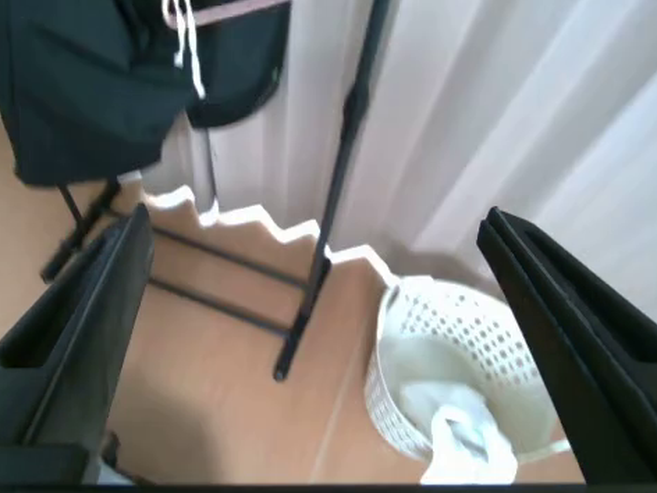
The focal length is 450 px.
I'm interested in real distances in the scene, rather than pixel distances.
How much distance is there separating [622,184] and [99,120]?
0.973 meters

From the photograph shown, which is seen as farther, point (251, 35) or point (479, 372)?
point (479, 372)

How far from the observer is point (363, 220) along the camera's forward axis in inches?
51.55

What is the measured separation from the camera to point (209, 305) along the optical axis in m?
1.322

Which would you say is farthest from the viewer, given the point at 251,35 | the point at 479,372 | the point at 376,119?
the point at 479,372

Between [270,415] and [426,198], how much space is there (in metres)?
0.696

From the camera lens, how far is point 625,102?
0.797 m

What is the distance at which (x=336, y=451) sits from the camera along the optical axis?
1163 millimetres

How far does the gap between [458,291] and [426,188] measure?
0.861 feet

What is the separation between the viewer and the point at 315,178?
124.5 centimetres

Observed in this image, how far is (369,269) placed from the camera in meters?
1.476

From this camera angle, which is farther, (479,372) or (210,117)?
(479,372)

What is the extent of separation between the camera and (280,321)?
1.339 meters

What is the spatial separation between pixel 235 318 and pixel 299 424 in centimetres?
35.0

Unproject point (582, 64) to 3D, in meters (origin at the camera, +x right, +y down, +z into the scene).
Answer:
(0.411, -0.296, 0.766)

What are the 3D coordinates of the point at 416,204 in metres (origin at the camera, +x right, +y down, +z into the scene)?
(0.226, -0.110, 1.189)

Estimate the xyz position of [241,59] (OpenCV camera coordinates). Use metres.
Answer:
(-0.147, -0.317, 0.748)

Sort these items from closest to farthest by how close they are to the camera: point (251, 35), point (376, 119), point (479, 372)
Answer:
point (251, 35) → point (376, 119) → point (479, 372)

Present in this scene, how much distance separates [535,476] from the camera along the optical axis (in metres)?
1.209

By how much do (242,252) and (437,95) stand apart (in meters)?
0.795

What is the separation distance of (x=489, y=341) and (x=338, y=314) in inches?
16.55

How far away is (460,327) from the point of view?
4.126 ft

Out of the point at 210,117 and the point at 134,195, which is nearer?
the point at 210,117
